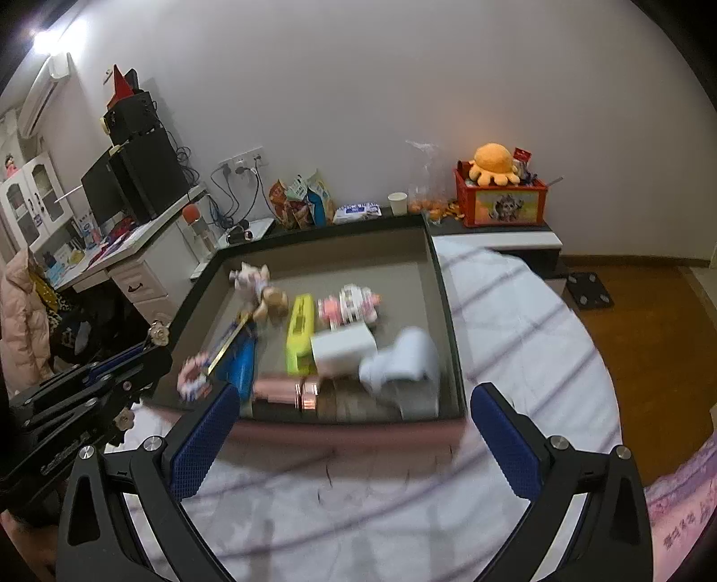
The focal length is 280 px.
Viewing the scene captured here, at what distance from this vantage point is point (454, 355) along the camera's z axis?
6.64 inches

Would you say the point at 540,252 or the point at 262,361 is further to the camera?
the point at 540,252

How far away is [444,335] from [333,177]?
1.051 meters

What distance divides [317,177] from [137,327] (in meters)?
1.644

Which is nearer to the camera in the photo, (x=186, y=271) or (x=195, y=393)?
(x=195, y=393)

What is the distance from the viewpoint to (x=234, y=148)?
1.008 m

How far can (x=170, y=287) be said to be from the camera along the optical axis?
3.108 feet

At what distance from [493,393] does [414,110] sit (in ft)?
3.559

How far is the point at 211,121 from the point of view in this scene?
0.909 meters

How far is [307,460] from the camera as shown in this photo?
0.189m

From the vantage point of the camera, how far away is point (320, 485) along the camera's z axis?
0.569 feet

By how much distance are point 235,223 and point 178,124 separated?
624mm

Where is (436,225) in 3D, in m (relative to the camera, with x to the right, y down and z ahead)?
(0.309, -0.304, 0.965)

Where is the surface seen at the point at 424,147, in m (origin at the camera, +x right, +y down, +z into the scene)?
(0.242, -0.545, 0.807)

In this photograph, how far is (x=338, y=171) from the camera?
41.63 inches

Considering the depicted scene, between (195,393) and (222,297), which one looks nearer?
(195,393)

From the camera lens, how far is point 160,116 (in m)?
0.850
